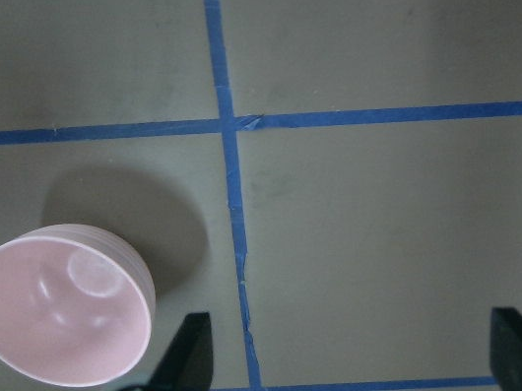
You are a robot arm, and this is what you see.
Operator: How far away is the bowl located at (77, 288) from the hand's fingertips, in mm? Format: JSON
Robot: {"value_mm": 282}
